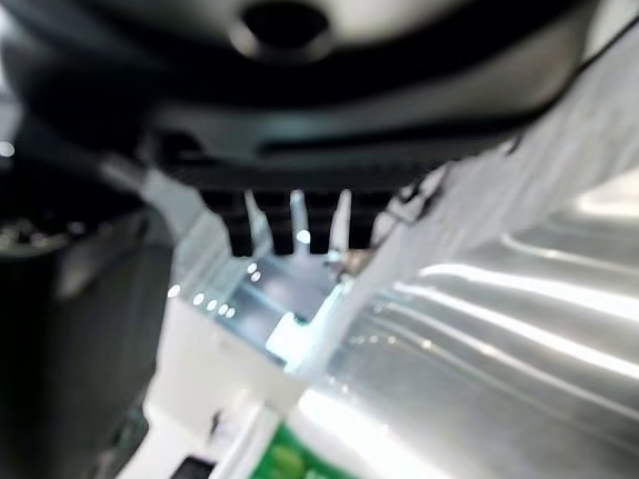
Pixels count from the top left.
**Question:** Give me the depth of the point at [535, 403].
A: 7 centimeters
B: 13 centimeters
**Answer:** B

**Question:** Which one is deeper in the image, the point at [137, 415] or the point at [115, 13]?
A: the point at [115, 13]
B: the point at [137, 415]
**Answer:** B

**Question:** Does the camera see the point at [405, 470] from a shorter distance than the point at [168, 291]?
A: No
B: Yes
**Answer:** A

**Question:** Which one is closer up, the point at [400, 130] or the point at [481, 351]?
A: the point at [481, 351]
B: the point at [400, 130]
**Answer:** B

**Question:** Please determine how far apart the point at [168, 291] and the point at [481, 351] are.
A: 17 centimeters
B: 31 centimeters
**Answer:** A

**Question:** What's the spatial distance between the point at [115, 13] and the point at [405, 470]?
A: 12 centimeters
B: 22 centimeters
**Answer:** B

